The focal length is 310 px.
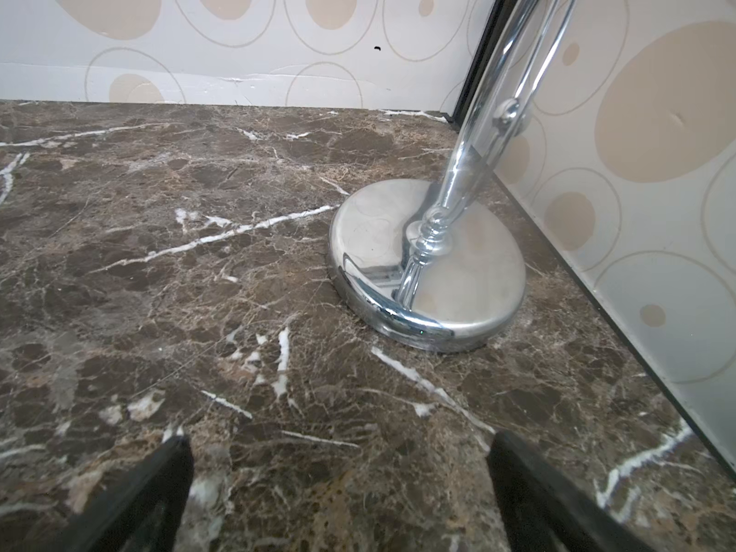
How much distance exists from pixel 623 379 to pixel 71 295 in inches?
13.79

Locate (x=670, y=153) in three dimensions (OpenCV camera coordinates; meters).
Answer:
(0.239, -0.091, 0.269)

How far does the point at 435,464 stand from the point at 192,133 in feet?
1.102

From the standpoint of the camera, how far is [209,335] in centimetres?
17.5

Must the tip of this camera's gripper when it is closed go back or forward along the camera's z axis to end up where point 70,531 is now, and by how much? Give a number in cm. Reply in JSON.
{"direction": "back", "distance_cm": 4.0}

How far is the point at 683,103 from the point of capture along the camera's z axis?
0.259 meters

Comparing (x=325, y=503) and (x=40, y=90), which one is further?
(x=40, y=90)

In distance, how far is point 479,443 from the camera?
0.172 m

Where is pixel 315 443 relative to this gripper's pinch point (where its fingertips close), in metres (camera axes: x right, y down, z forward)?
(-0.018, 0.028, 0.059)

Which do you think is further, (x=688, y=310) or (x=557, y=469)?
(x=688, y=310)

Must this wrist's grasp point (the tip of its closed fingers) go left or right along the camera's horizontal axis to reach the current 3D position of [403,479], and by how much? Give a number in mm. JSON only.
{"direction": "right", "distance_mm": 25}

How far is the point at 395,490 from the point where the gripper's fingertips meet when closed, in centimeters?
7.4

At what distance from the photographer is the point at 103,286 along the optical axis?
179mm

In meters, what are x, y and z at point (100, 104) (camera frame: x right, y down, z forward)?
(-0.281, -0.167, 0.296)

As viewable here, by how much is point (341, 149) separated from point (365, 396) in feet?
0.794

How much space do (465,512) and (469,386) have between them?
6.0 centimetres

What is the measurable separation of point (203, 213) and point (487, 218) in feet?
0.741

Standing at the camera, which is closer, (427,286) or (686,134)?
(427,286)

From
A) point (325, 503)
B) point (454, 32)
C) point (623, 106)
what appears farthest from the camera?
point (454, 32)

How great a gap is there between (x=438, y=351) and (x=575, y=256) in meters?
0.241

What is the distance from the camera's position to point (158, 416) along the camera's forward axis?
14.5 cm

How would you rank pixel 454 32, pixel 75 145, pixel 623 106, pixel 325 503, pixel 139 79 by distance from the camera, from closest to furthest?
pixel 325 503 → pixel 75 145 → pixel 623 106 → pixel 139 79 → pixel 454 32

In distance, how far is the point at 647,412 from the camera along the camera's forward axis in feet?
0.671

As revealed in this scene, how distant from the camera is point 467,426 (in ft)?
0.577

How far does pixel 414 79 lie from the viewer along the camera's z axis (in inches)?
16.71

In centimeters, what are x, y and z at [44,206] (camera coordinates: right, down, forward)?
(-23.9, -4.8, 20.6)

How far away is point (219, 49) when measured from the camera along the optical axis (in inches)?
13.24
